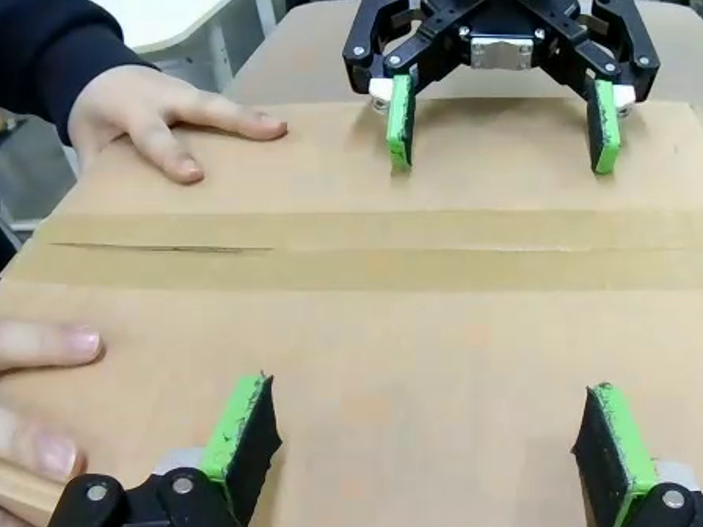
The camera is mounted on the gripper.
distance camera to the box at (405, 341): 18 centimetres
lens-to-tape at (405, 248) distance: 22 centimetres
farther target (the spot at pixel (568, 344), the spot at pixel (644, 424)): The spot at pixel (568, 344)
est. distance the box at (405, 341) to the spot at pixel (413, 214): 7 centimetres
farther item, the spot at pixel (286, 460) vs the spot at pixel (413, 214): The spot at pixel (413, 214)
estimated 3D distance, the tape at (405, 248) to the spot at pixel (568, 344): 8 centimetres
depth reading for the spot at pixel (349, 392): 17 centimetres
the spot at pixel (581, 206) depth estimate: 22 centimetres
